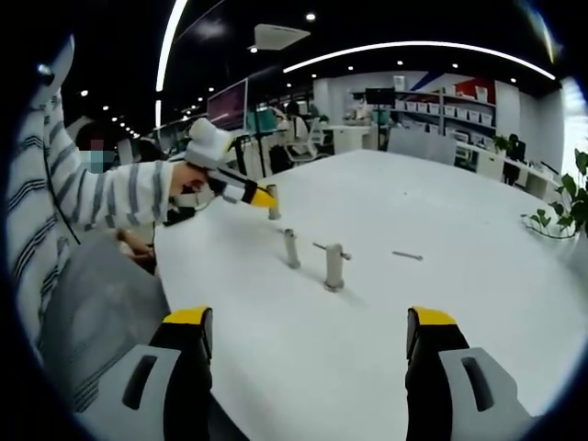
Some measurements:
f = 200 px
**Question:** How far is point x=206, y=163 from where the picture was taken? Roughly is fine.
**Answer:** 27 centimetres

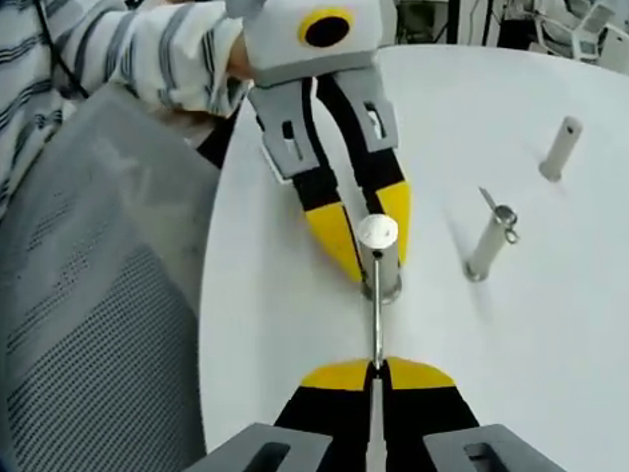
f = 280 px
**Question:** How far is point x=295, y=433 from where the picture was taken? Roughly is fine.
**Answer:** 6 centimetres

